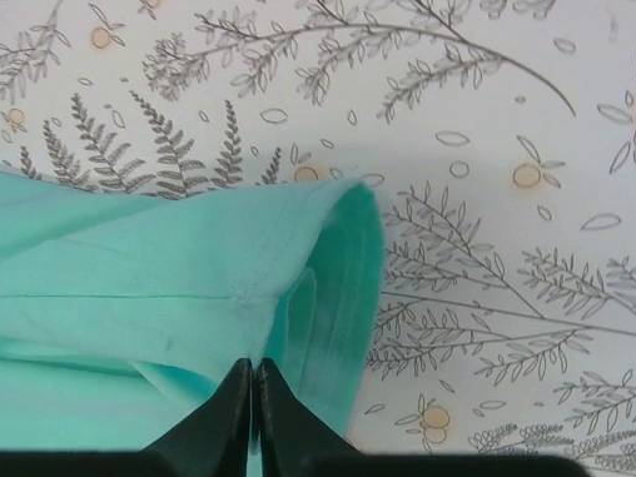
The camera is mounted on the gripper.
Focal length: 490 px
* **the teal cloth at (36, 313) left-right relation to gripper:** left
